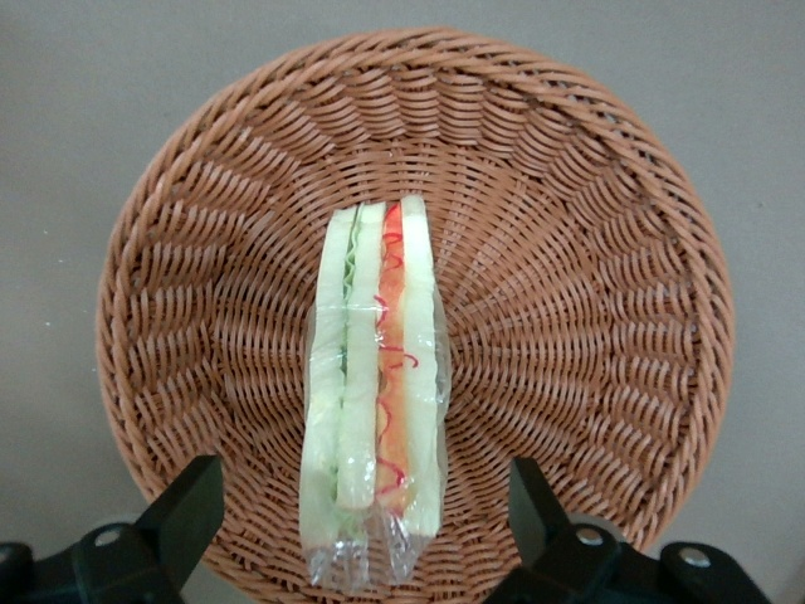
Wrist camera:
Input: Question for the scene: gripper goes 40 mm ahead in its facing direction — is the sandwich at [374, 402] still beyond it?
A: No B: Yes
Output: A
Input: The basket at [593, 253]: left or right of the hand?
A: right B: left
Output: A
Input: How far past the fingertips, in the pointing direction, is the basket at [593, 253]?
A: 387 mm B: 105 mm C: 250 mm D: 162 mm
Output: B
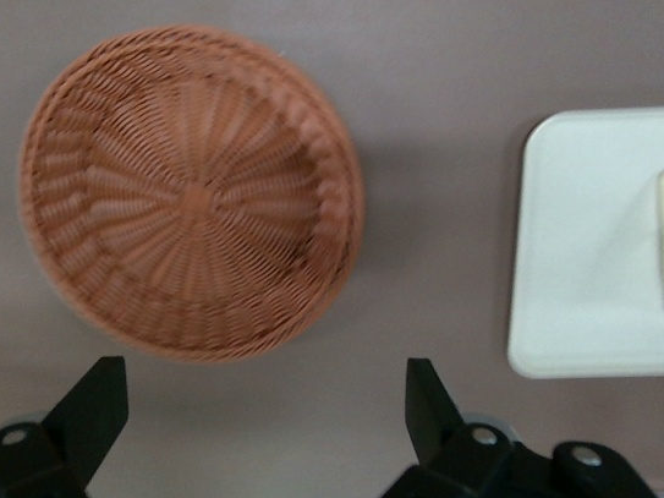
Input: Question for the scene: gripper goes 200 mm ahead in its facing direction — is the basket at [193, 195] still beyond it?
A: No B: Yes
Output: B
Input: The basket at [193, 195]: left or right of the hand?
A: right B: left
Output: B
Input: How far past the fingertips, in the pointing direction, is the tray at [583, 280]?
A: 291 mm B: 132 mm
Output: A
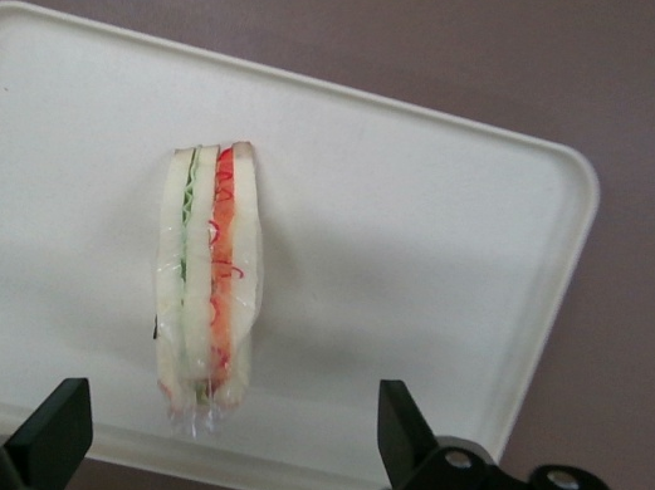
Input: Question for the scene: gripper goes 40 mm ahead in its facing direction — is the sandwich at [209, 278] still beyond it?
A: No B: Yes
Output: B
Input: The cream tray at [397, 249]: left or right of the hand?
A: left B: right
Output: B
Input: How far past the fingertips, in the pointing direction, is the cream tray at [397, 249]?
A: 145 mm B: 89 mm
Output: A
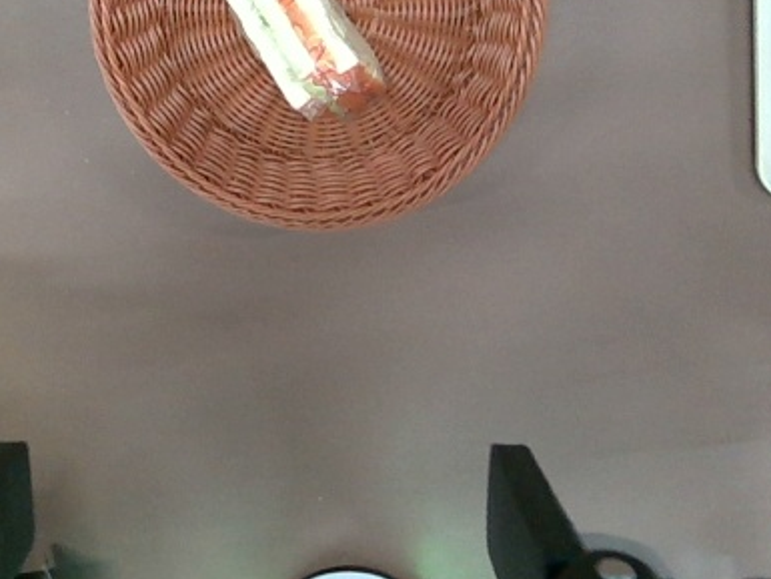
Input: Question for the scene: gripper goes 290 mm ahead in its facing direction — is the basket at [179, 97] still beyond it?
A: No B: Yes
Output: B
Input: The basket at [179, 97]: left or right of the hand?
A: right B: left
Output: B
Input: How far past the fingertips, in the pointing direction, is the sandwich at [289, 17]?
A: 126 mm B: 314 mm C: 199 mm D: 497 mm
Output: B
